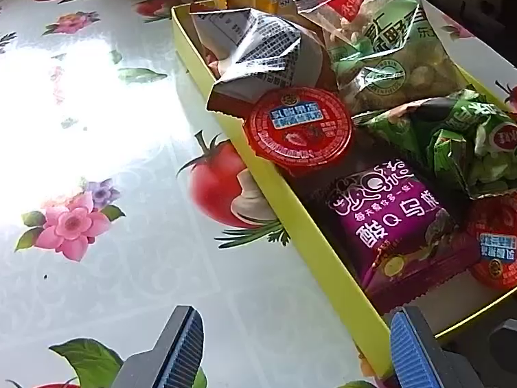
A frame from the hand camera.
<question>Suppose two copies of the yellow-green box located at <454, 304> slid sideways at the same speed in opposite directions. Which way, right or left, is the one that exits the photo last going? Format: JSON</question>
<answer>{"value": "left"}</answer>
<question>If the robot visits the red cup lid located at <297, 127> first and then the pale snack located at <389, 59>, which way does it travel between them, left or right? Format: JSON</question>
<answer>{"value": "right"}</answer>
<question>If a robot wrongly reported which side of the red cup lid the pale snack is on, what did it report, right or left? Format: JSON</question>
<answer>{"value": "left"}</answer>
